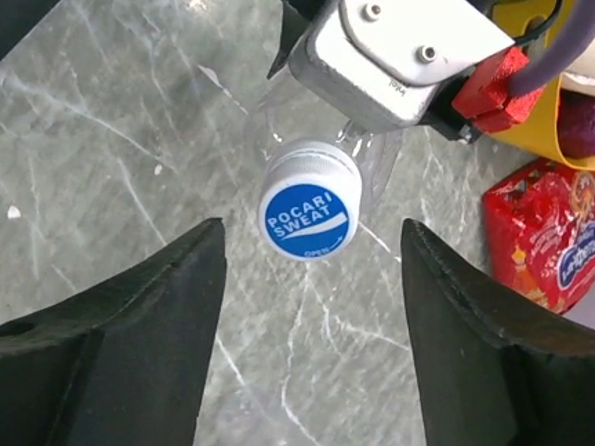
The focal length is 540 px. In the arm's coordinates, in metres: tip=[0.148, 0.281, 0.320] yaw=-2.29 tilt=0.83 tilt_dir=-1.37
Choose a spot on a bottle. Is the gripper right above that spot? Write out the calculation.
Bottle: pixel (327, 167)
Spot straight below the gripper: (261, 202)
Offset right in the image ≈ 0.020 m
Offset up in the image ≈ 0.011 m
Image right, in the arm's axes = (cos(yaw), sin(yaw)) = (cos(-2.29), sin(-2.29)) = (-0.659, -0.752)
Image up, in the arm's axes = (-sin(yaw), cos(yaw)) = (0.752, -0.659)
Move = offset right × image right + offset up × image up = 0.020 × (-0.659, -0.752) + 0.011 × (0.752, -0.659) = (-0.005, -0.022) m
Goal = tip + move = (0.148, 0.281) + (-0.005, -0.022) = (0.143, 0.259) m
Distance to move = √((-0.005)² + (-0.022)²) = 0.023 m
Lined up (within 0.02 m)? 0.023 ≥ 0.02, so no
